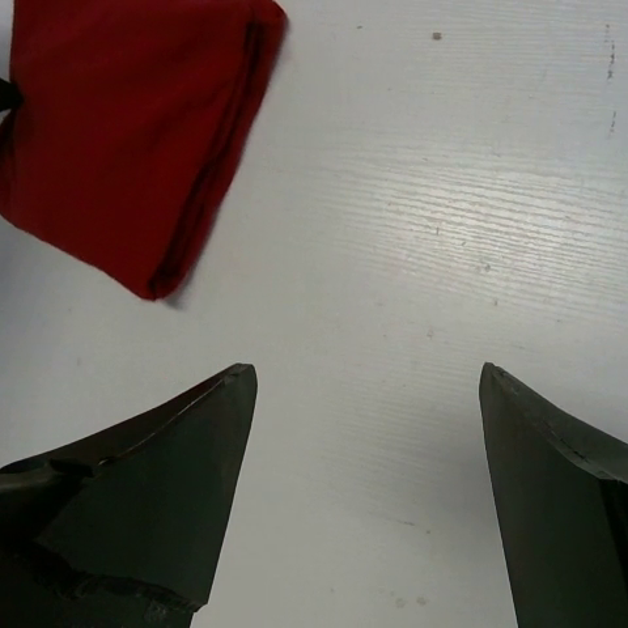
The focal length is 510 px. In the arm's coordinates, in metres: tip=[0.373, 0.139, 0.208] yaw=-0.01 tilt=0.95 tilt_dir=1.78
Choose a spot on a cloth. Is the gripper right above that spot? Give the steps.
Cloth: pixel (113, 164)
Where the gripper would land: (464, 356)
Error right in the image ≈ -0.273 m
Error up in the image ≈ 0.146 m
Image right, in the arm's axes = (cos(yaw), sin(yaw)) = (cos(-0.01), sin(-0.01)) = (1.000, -0.010)
Image up, in the arm's axes = (-sin(yaw), cos(yaw)) = (0.010, 1.000)
Move = error right × image right + error up × image up = -0.273 × (1.000, -0.010) + 0.146 × (0.010, 1.000) = (-0.272, 0.149) m
Target = tip + move = (0.373, 0.139) + (-0.272, 0.149) = (0.101, 0.288) m
Length of the move = √((-0.272)² + 0.149²) = 0.310 m
Lined up (within 0.02 m)? 0.310 ≥ 0.02, so no
